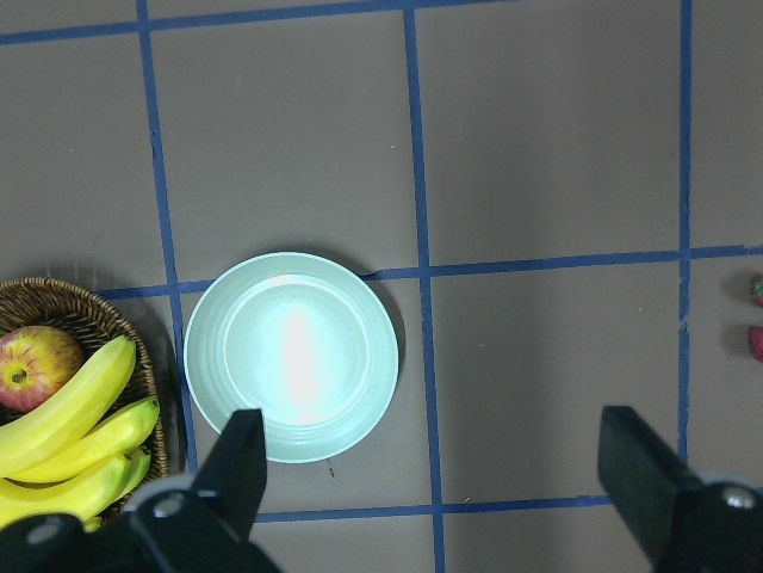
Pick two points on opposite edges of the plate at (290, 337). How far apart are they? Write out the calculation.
Real size: about 19.8 cm
Edge pixels: (196, 304), (387, 406)
Apparent size = sqrt((387 - 196)^2 + (406 - 304)^2) = 217 px
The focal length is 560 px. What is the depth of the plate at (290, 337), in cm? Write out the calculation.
Distance = focal length * real size / apparent size = 560 * 19.8 / 217 = 51.1 cm
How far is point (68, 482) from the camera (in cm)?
47.7
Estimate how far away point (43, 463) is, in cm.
47.2
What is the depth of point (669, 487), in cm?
10.8
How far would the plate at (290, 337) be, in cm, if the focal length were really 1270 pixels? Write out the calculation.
Distance = focal length * real size / apparent size = 1270 * 19.8 / 217 = 115.9 cm
